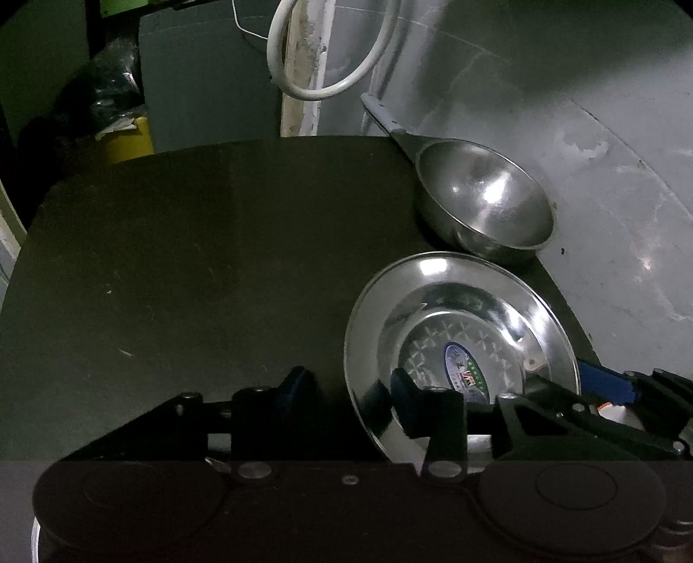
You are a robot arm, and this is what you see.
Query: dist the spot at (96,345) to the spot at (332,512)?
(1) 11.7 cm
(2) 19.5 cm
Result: (2) 19.5 cm
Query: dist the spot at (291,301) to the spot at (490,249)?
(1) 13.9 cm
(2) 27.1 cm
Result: (1) 13.9 cm
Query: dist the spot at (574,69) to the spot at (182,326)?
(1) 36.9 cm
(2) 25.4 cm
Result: (1) 36.9 cm
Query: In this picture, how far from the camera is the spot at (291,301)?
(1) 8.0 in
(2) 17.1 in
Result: (1) 8.0 in
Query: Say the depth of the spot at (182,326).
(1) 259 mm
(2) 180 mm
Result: (2) 180 mm
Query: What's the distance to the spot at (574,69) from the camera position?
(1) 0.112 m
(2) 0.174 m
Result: (2) 0.174 m
